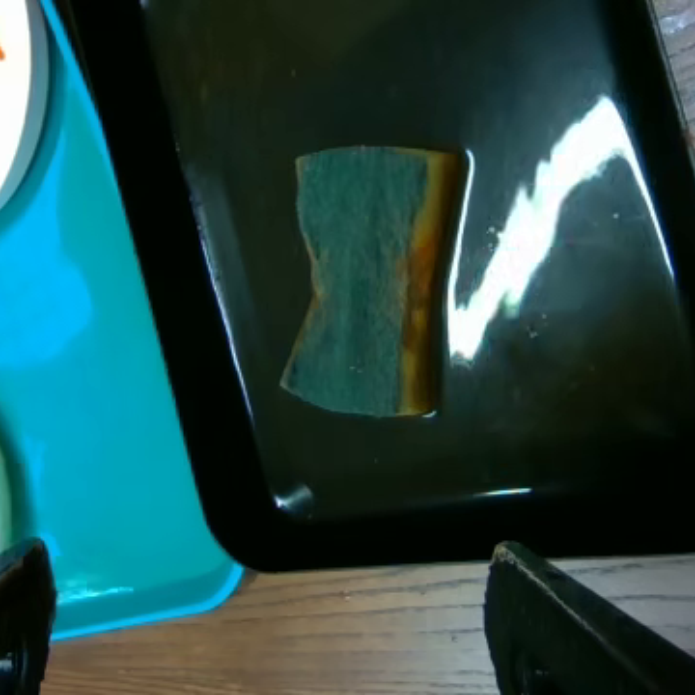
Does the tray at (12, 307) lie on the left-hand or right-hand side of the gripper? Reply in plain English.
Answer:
To bring the tool in line with the tray at (12, 307), nudge it left.
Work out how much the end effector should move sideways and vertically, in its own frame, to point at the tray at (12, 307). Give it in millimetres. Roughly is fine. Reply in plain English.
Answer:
To center the tray at (12, 307) on the tool axis, the gripper moves 146 mm to the left and 57 mm down.
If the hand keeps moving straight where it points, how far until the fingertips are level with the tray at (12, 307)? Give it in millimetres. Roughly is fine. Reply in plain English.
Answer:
The approach depth from the fingertips to the tray at (12, 307) is about 259 mm.
